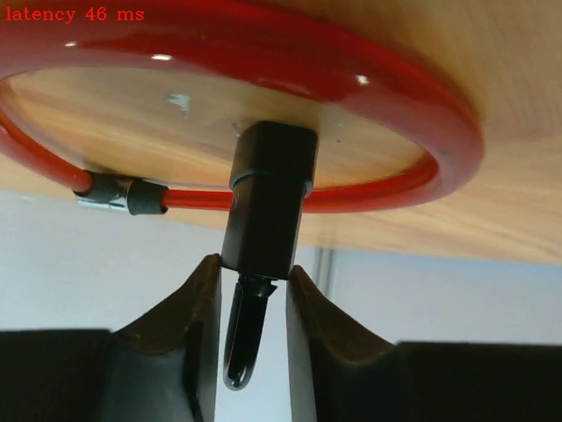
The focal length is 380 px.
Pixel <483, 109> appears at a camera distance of nine centimetres.
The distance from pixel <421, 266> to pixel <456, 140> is fifty-five centimetres.
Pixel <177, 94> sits eleven centimetres from the camera.
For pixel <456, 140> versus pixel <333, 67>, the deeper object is pixel <456, 140>.
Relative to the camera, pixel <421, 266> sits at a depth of sixty centimetres.
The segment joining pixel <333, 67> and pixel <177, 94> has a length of six centimetres.
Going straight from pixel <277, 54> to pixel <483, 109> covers six centimetres.
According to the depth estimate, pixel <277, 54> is six centimetres from the camera.
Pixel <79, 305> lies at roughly fifty-two centimetres from the camera.
